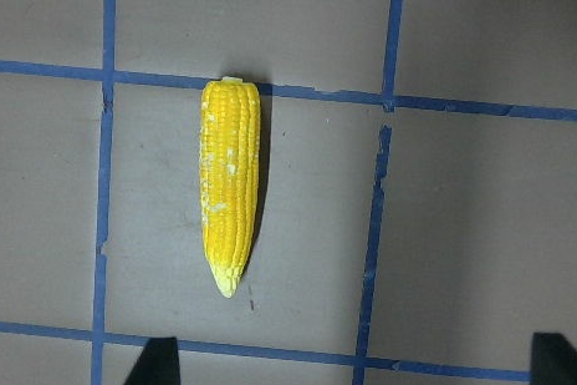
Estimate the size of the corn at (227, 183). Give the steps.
Actual span: about 19.2 cm
Edges: (224, 295), (231, 77)
Apparent span = sqrt((231 - 224)^2 + (295 - 77)^2) = 218 px
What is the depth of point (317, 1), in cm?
47.4
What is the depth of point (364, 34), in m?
0.477
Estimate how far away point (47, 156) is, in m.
0.501
